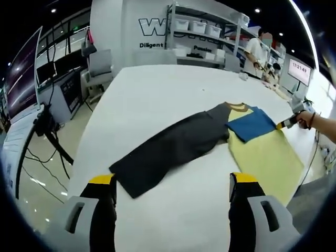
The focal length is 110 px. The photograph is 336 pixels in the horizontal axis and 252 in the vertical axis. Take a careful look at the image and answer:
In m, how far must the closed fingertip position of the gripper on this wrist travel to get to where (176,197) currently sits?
0.093

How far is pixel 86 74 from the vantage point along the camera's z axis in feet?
4.615

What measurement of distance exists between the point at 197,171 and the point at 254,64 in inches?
64.36

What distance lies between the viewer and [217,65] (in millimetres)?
2516

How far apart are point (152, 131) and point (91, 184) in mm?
227

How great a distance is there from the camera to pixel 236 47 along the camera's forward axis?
172.3 centimetres

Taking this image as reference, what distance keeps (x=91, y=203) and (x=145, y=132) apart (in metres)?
0.243

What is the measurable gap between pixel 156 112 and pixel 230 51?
3369mm

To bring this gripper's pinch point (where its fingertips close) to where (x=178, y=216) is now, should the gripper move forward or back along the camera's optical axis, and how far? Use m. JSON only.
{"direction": "forward", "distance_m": 0.020}

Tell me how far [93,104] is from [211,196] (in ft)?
7.483

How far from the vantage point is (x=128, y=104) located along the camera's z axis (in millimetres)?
385

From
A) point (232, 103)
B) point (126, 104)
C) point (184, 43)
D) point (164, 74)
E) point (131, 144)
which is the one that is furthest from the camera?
point (184, 43)

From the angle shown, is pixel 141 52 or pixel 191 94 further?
pixel 141 52

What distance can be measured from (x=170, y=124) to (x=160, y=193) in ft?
0.626

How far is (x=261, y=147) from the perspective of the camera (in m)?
0.261

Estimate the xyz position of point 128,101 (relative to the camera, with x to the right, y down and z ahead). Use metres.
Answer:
(-0.161, -0.096, 0.401)

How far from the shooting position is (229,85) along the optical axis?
0.647 meters

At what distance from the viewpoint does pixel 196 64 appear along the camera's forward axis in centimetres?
245.6

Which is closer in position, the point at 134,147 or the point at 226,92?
the point at 134,147

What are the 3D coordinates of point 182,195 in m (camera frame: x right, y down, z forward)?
(0.022, 0.127, 0.176)

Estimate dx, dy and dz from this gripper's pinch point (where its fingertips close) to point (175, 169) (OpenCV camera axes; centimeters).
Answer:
(1.2, 3.9, 9.1)

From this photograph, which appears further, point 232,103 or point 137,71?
point 137,71

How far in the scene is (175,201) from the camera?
0.165 m

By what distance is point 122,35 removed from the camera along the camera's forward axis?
159.0 cm

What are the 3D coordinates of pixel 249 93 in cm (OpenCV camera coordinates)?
(53.8, -21.9, 59.6)

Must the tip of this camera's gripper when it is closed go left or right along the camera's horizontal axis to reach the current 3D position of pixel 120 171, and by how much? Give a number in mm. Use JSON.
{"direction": "left", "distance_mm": 100}

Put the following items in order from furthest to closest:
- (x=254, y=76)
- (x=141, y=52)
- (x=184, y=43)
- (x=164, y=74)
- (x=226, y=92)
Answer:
(x=184, y=43) > (x=254, y=76) > (x=141, y=52) > (x=164, y=74) > (x=226, y=92)
